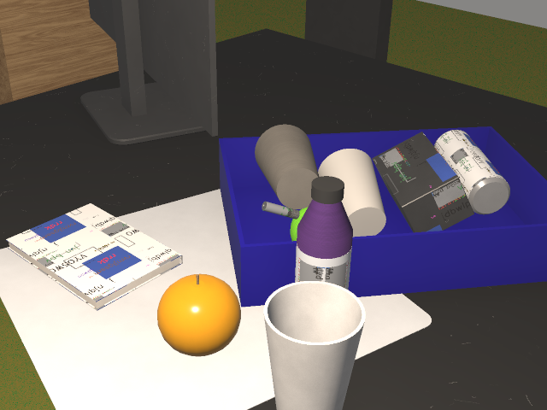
nearer the camera, the surface at (316, 306) or the cup at (287, 164) = surface at (316, 306)
nearer the camera, the battery at (280, 210) or the surface at (105, 37) = battery at (280, 210)
nearer the camera, the can at (473, 172) or the surface at (97, 10) = can at (473, 172)
nearer the camera, the surface at (444, 183) or the surface at (131, 14) = surface at (444, 183)
nearer the camera, the box at (423, 185) or the surface at (493, 158) = box at (423, 185)
camera-to-surface at (476, 168) distance (mm) = 849
